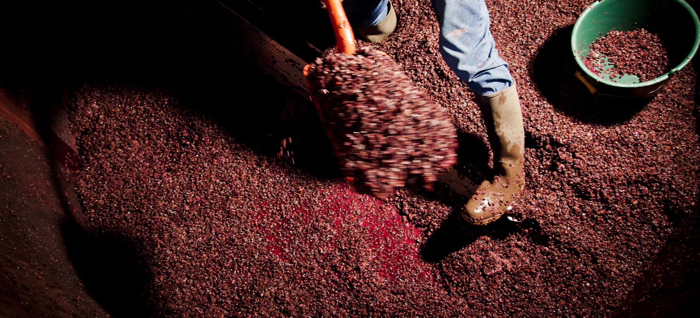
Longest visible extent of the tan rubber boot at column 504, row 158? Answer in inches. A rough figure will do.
14 inches
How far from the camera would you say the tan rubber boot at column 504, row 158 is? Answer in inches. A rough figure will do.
41 inches
